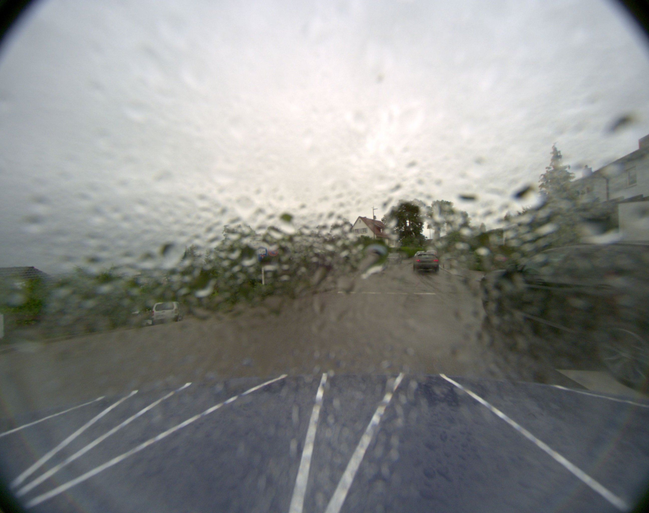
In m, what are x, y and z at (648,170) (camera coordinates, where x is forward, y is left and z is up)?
(14.01, -19.83, 5.42)

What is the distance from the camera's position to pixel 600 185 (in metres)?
17.8

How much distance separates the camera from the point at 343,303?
7908 mm

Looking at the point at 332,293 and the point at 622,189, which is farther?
the point at 622,189

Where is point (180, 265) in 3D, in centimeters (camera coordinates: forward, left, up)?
(6054, 3866, -165)

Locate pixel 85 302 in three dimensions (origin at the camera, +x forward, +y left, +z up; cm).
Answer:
(1266, 1333, -241)

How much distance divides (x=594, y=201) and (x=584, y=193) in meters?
1.01

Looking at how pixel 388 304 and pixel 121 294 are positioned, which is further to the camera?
pixel 121 294

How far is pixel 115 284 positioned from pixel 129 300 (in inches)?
83.6

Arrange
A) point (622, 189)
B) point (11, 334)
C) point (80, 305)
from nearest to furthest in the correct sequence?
point (11, 334) < point (80, 305) < point (622, 189)

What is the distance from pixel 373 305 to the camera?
296 inches

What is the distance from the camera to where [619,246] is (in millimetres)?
12394

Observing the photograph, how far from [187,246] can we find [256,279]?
206 ft

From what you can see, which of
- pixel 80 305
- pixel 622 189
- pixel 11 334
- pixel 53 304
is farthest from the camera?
pixel 622 189

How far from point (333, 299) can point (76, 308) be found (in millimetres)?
14212

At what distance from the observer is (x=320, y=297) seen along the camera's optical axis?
9.51 metres

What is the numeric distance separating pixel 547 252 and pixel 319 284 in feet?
43.4

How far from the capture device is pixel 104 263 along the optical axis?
49.8 ft

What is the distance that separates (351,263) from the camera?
2073cm

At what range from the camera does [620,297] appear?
2581 millimetres

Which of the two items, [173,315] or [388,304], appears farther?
[173,315]

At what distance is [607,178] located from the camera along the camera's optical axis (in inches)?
674

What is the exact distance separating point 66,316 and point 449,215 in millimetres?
86786
